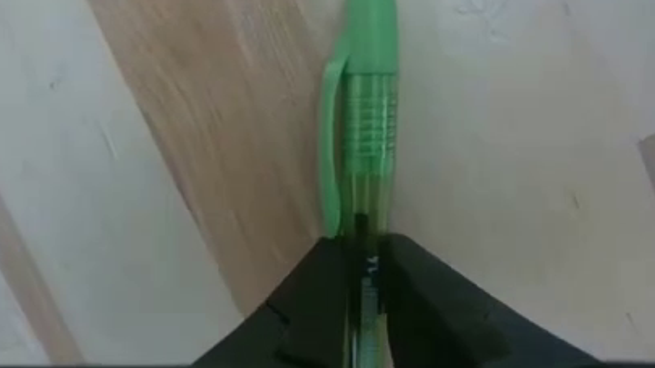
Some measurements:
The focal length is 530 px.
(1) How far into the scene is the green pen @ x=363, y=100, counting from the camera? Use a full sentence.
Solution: The green pen @ x=363, y=100 has a depth from the camera of 9.7 cm.
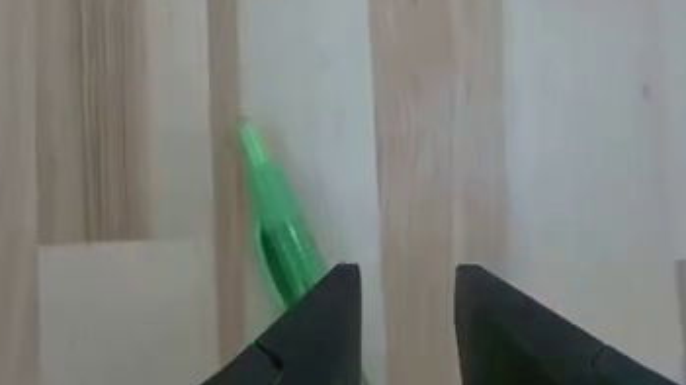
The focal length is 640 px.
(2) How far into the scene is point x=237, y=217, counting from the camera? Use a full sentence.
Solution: Point x=237, y=217 has a depth from the camera of 16.6 cm.
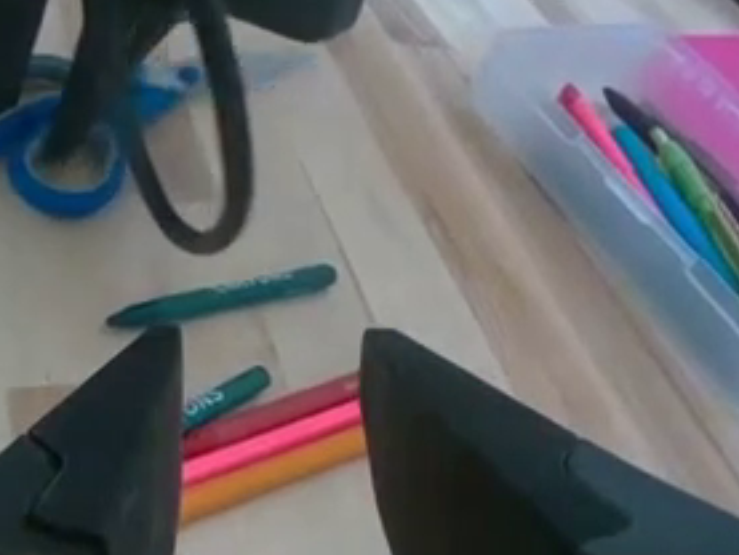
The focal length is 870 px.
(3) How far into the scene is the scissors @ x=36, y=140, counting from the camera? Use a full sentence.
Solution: The scissors @ x=36, y=140 has a depth from the camera of 28.7 cm.
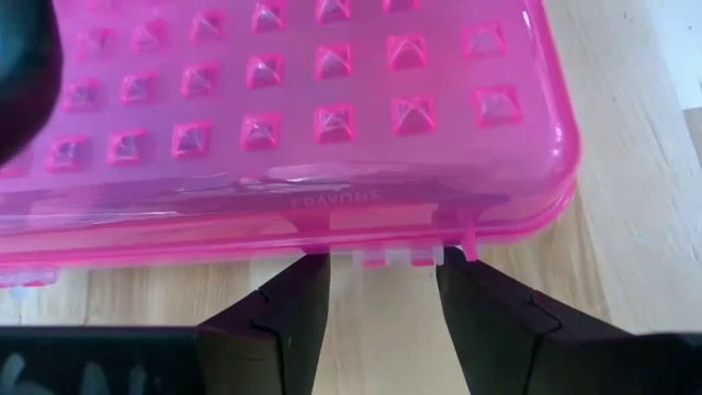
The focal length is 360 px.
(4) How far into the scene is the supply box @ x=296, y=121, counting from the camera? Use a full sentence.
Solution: The supply box @ x=296, y=121 has a depth from the camera of 8.6 cm.
